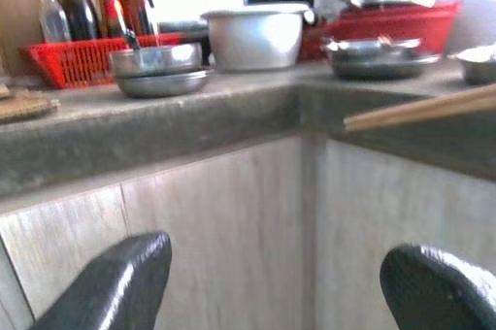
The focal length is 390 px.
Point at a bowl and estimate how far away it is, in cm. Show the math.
Location: (253, 37)
Edges: (211, 41), (301, 34)
Size in pixels = sqrt((301 - 211)^2 + (41 - 34)^2) = 90 px
True size: about 19.1 cm
Distance = focal length * true size / size in pixels = 390 * 19.1 / 90 = 82.8 cm
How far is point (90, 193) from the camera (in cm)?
51.3
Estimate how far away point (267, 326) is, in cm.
81.4
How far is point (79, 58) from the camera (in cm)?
74.8
